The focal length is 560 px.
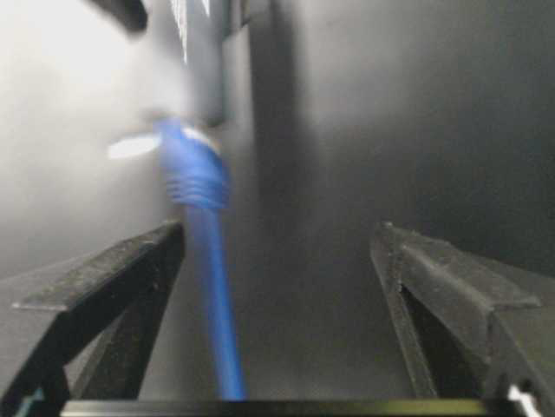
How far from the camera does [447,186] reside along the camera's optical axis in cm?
23.5

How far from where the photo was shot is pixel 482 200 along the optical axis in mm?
232

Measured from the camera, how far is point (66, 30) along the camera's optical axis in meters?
0.27

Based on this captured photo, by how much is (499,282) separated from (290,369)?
13.3 centimetres

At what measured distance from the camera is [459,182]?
235mm

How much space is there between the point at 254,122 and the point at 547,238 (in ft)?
0.43

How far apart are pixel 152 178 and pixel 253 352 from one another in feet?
0.28

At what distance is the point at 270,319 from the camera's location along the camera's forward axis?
22.7cm

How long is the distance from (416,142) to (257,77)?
76 mm

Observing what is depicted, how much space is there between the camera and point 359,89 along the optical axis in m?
0.25

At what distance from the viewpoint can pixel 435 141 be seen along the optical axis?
0.24m

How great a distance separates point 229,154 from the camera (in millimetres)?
247

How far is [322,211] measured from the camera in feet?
0.78

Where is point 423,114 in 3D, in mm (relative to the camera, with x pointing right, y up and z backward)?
(65, 44, -243)

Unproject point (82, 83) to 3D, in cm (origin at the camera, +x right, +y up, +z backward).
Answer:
(-8.9, 6.2, -26.1)

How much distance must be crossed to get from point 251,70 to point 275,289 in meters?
0.10

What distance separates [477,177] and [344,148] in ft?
0.18

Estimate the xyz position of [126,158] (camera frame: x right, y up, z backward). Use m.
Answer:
(-0.066, 0.026, -0.250)
